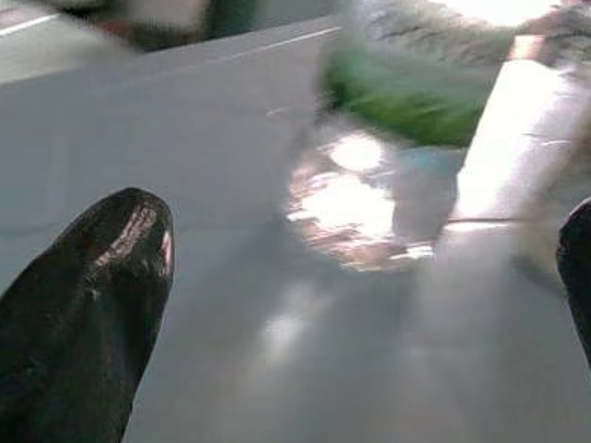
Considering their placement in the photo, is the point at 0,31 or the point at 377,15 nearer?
the point at 377,15

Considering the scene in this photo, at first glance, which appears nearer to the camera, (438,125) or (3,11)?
(438,125)

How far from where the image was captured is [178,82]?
314 mm

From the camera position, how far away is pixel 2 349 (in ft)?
0.205

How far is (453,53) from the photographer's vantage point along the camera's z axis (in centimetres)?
16.7

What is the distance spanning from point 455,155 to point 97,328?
0.133m

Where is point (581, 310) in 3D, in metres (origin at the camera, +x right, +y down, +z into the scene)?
(0.043, 0.013, 0.092)

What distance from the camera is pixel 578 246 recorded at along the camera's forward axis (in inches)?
3.62

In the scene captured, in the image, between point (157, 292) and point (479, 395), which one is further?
point (479, 395)

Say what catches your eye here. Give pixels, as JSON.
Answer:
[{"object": "water bottle", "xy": [394, 103]}]

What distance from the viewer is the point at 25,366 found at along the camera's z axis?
0.061 m

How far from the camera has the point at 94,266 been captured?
74 mm

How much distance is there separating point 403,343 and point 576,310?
0.312 feet

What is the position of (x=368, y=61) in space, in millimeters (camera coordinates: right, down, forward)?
(21, -46, 176)

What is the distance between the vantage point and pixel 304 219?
0.216 m

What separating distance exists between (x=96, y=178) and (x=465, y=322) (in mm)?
136

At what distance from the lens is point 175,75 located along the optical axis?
1.055 ft

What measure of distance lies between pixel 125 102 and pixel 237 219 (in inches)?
3.70
